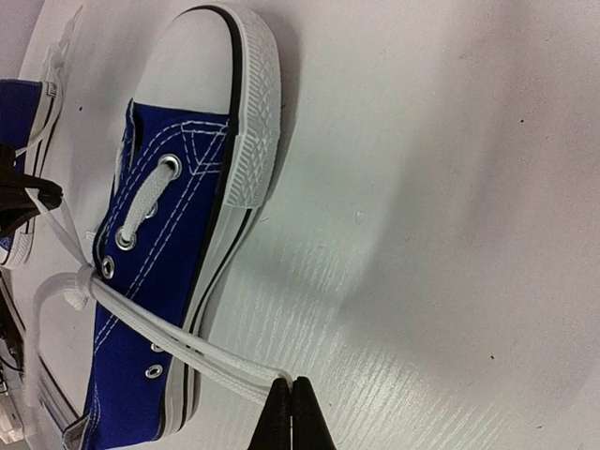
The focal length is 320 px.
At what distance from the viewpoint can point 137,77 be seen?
193 mm

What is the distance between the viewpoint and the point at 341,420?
0.415 feet

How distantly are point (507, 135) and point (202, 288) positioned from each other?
0.139 m

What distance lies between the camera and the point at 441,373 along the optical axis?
0.349 feet

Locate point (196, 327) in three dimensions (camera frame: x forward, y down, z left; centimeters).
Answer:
(15.6, 5.3, 5.0)

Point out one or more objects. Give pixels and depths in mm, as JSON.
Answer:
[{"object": "shoe", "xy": [159, 281], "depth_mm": 117}]

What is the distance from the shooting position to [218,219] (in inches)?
4.82

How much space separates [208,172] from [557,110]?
0.130 meters

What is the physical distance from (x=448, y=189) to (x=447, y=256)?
0.078 feet

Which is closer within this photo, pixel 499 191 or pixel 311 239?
pixel 499 191

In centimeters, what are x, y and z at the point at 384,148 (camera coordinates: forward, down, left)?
(11.6, -2.9, -3.5)

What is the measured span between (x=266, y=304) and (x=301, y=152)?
0.069 metres

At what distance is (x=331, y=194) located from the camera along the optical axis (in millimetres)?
128

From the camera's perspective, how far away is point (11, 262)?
0.309 meters

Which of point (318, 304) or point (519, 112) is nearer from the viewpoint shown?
point (519, 112)

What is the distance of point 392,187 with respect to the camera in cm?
11.6

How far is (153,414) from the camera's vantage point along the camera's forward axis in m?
0.139
